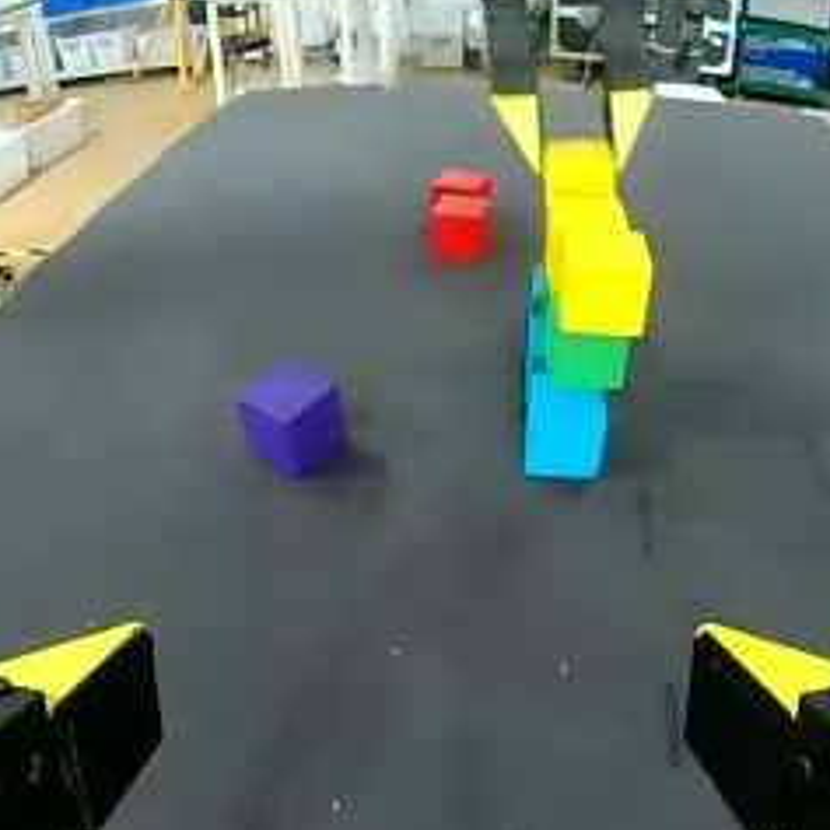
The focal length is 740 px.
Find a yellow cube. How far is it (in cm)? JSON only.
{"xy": [604, 299], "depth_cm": 25.9}
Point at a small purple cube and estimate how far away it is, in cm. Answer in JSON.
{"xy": [292, 411], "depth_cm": 28.1}
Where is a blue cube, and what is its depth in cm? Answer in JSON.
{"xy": [562, 446], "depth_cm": 28.7}
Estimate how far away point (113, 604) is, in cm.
24.0
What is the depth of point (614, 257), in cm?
25.5
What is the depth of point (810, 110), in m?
3.656
